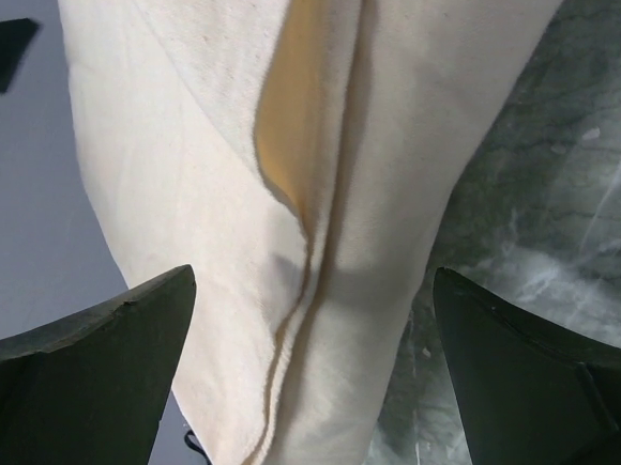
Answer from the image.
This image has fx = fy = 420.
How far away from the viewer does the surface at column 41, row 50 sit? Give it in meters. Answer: 0.541 m
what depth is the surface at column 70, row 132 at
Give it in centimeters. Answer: 57.8 cm
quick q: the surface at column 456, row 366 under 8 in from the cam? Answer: yes
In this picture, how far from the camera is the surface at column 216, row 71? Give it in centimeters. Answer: 10.2 cm
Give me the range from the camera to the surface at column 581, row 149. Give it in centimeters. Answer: 12.9 cm
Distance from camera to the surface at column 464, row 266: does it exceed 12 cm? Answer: yes
